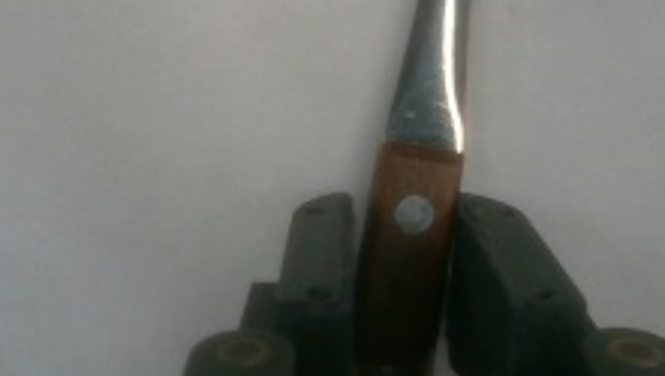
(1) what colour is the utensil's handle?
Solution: The handle is brown.
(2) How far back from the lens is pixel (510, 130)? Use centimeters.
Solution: approximately 11.0 centimetres
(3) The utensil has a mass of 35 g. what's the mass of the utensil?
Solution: The utensil's mass is 35 g.
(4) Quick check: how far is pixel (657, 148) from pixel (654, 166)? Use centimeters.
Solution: approximately 0.3 centimetres
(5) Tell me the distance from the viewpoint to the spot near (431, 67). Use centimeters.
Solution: approximately 10.5 centimetres
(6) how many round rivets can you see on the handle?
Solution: There is one round rivet visible.
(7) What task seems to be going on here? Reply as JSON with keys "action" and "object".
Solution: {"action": "gripping by the handle", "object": "metal utensil"}
